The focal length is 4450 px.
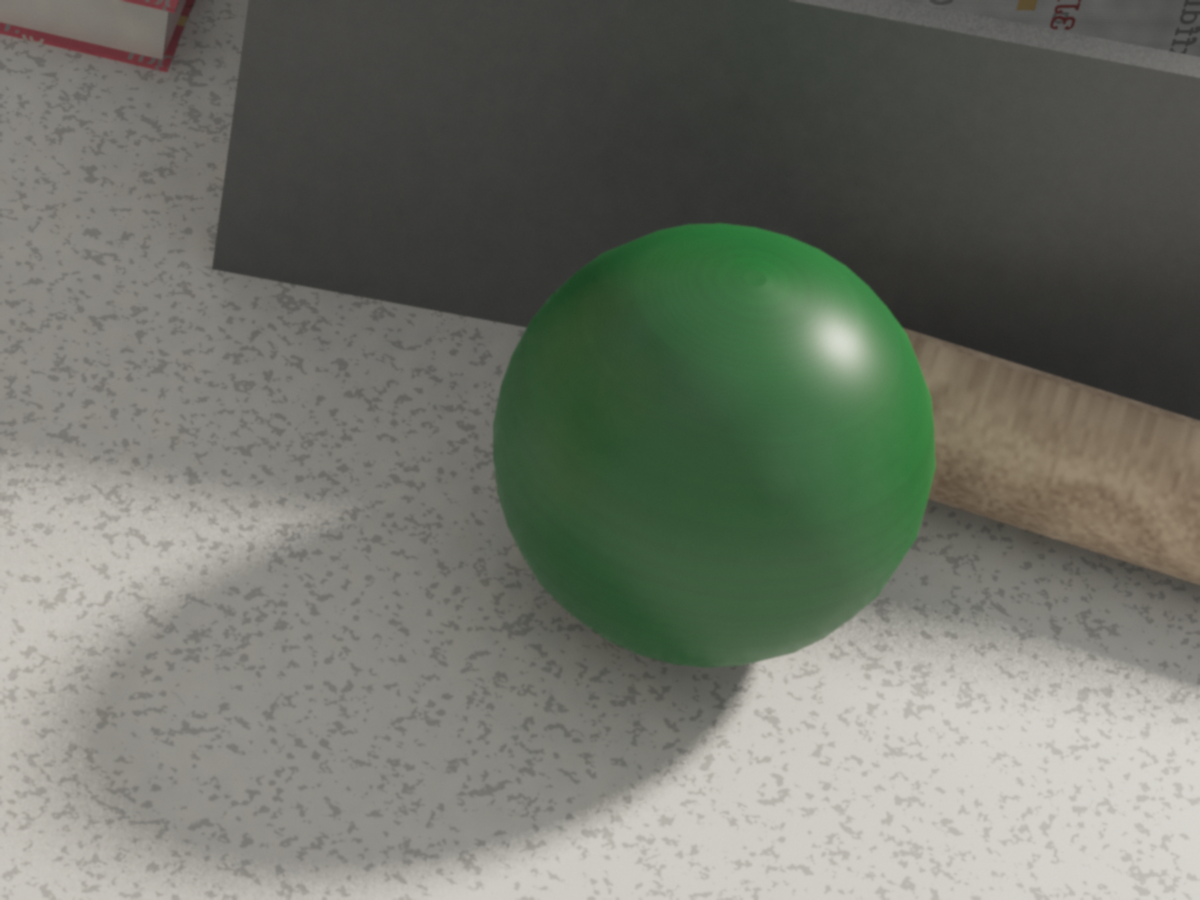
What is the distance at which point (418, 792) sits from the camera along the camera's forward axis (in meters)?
0.66

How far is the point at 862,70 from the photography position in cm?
69.4

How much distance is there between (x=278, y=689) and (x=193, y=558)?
0.03m

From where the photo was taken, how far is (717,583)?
64.4 centimetres

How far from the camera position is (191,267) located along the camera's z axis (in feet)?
2.40

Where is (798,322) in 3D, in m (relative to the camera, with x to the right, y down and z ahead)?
(0.029, -0.018, 0.645)

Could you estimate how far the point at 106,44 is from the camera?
0.77 m

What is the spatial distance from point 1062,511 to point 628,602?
8.7 centimetres

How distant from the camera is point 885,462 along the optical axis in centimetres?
64.8

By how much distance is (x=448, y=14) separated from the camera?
0.69 metres

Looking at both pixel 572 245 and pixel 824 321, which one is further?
pixel 572 245

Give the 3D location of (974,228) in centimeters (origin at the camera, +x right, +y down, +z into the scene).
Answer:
(6.0, -3.5, 71.3)

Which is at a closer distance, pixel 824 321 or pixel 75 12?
pixel 824 321

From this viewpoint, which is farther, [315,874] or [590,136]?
[590,136]

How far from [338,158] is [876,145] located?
87 mm

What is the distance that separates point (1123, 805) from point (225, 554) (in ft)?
0.47

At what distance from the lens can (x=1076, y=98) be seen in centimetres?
69.4
